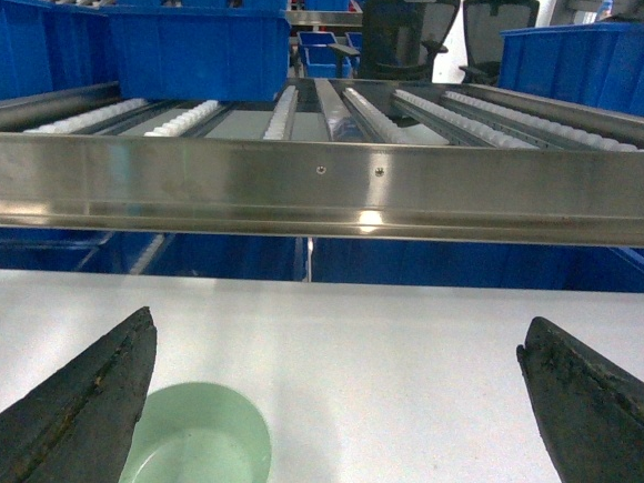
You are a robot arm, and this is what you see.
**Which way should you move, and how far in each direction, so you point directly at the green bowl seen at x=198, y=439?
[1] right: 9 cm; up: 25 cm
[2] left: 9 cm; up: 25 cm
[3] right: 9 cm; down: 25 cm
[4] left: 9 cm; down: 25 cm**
4

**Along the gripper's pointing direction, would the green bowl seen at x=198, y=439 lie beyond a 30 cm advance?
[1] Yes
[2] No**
2

